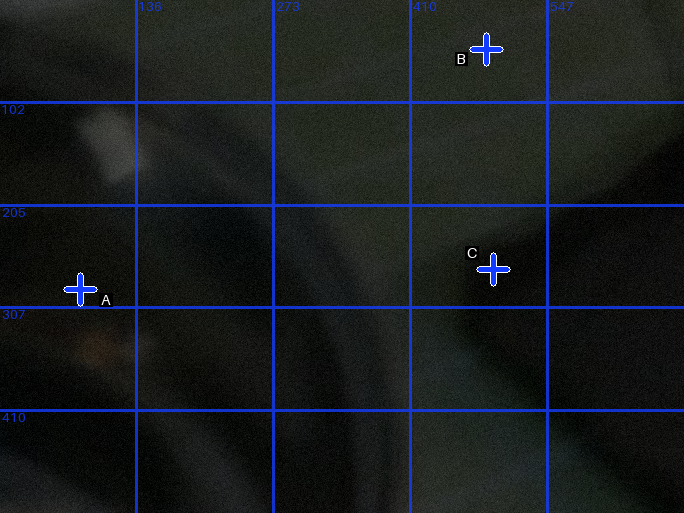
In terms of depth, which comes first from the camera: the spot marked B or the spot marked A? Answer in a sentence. The spot marked A is in front.
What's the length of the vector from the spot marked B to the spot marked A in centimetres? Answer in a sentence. It comes to 21.4 cm.
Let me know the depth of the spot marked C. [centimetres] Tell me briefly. Close to 48.7 cm.
